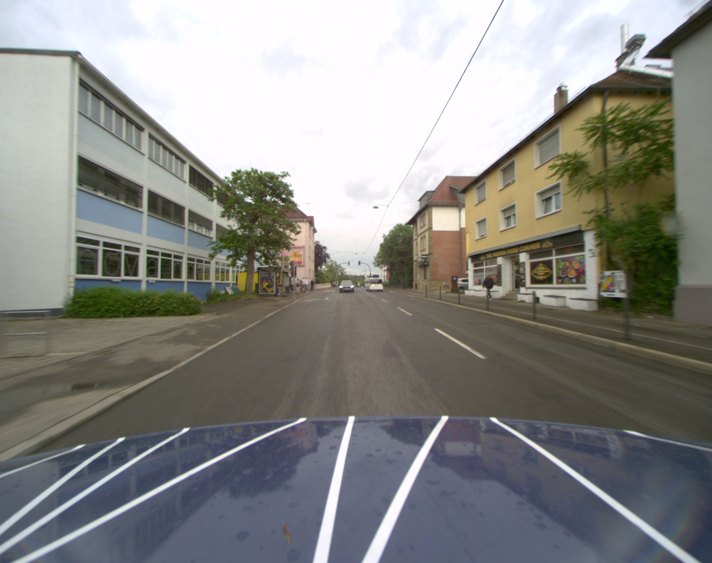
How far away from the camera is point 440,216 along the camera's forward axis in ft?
113

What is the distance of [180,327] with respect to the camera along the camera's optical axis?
931 centimetres

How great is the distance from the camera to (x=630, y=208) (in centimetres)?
1173

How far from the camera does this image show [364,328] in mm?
8913

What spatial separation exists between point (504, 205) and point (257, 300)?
1808cm

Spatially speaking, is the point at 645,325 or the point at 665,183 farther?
the point at 665,183

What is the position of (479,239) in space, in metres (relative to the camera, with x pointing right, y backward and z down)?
(9.77, -22.00, -3.30)

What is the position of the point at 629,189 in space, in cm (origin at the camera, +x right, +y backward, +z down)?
(1156, -1177, -387)

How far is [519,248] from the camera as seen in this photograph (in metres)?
17.1

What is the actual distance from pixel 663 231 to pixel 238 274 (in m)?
29.8

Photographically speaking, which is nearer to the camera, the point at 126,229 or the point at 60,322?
the point at 60,322

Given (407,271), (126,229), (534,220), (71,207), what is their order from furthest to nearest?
1. (407,271)
2. (534,220)
3. (126,229)
4. (71,207)

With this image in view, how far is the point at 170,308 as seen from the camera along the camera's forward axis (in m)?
11.1

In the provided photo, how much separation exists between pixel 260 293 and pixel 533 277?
64.5 ft

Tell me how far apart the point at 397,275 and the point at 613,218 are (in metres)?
45.7

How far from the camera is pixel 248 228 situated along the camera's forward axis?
18.5 meters

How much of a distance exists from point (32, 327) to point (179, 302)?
4.44m

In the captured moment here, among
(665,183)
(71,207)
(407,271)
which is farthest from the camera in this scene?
(407,271)

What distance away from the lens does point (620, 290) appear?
1055cm

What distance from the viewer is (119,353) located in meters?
6.18

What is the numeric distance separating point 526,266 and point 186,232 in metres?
22.3

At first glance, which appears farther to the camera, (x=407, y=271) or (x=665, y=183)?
(x=407, y=271)

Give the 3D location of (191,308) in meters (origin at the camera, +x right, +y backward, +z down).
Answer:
(-6.73, -11.16, 1.12)
